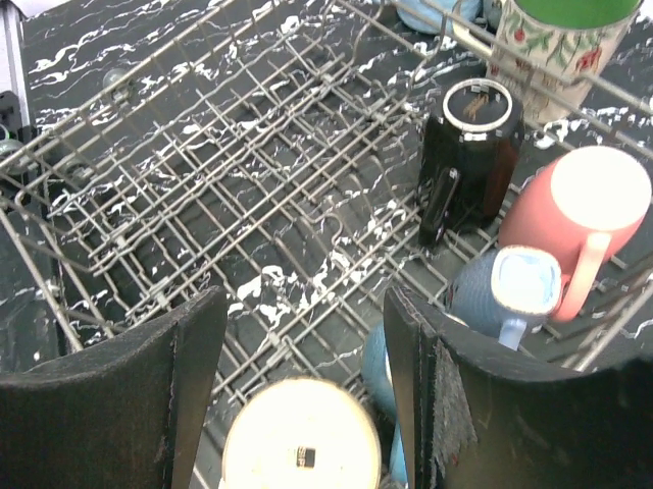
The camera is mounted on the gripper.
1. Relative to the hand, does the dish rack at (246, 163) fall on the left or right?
Hmm, left.
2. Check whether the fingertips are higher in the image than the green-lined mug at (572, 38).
No.
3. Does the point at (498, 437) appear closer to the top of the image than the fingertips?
No.
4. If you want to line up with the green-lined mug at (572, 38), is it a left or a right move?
That's right.
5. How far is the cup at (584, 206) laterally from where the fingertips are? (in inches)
6.8 inches right, approximately.
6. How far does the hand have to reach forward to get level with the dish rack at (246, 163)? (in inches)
10.6 inches ahead.
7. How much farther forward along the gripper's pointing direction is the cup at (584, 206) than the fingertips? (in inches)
It's 3.7 inches.
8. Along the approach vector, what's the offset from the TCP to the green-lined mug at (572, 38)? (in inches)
Approximately 9.7 inches.
